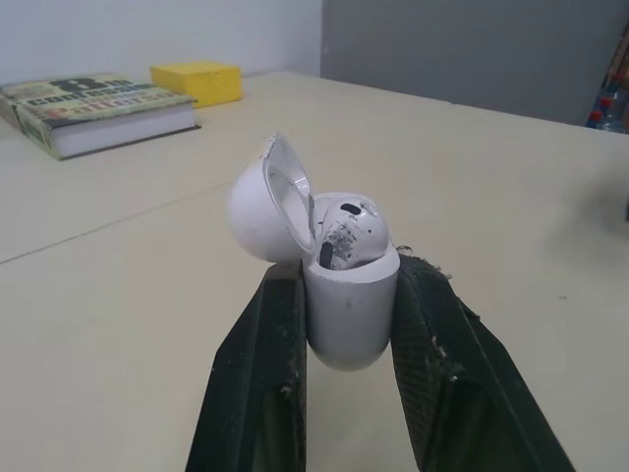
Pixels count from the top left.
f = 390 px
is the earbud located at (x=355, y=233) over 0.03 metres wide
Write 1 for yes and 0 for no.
0
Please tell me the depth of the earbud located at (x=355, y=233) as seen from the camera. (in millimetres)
77 millimetres
